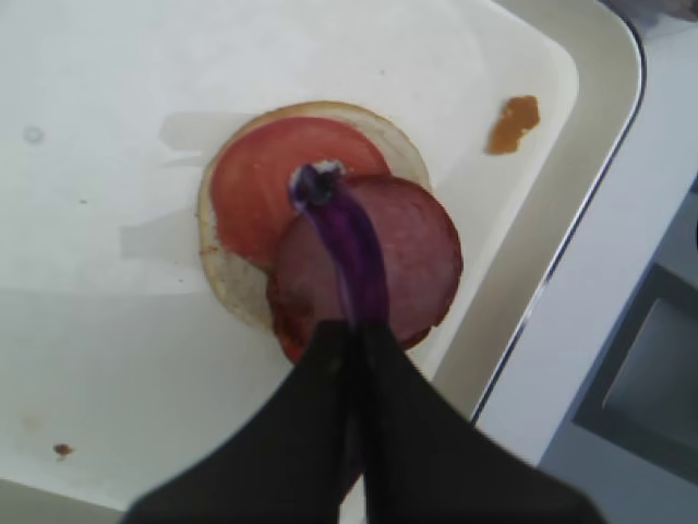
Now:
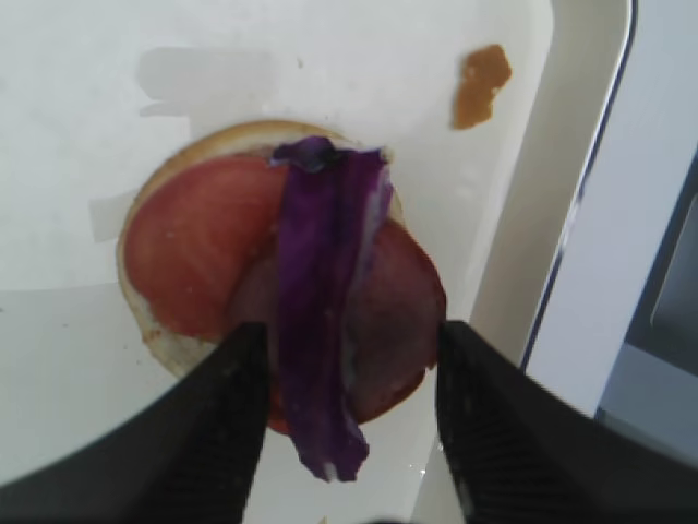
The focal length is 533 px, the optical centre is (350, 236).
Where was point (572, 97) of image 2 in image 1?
[582, 149]
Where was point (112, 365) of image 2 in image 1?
[162, 275]
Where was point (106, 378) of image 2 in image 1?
[152, 285]
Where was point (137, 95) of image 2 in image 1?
[254, 58]
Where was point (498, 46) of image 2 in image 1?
[534, 98]
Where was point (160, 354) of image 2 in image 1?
[210, 269]
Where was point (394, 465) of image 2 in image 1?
hidden
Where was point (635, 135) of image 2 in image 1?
[623, 199]
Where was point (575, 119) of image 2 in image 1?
[582, 165]
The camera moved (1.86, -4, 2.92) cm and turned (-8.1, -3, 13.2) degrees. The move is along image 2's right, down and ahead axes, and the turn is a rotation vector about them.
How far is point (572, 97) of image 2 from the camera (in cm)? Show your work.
In image 1: (582, 149)
Lens distortion: small
Corrected for the turn = (582, 149) rotated by (8.1, 3, -13.2) degrees = (589, 8)
Disparity in y = 8 - 97 = -89 px
Pixels from centre = 8 - 236 = -228 px
Depth = (focal length × move down - pixels from centre × move ahead) / disparity = (533 × (-4) - (-228) × 2.92) / (-89) = (-2132 - (-665.76)) / (-89) = -1466.24 / (-89) = 16.5 cm
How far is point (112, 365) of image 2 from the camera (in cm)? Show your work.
In image 1: (162, 275)
Lens distortion: small
Corrected for the turn = (162, 275) rotated by (8.1, 3, -13.2) degrees = (199, 238)
Disparity in y = 238 - 365 = -127 px
Pixels from centre = 238 - 236 = 2 px
Depth = (focal length × move down - pixels from centre × move ahead) / disparity = (533 × (-4) - 2 × 2.92) / (-127) = (-2132 - 5.84) / (-127) = -2137.84 / (-127) = 16.8 cm
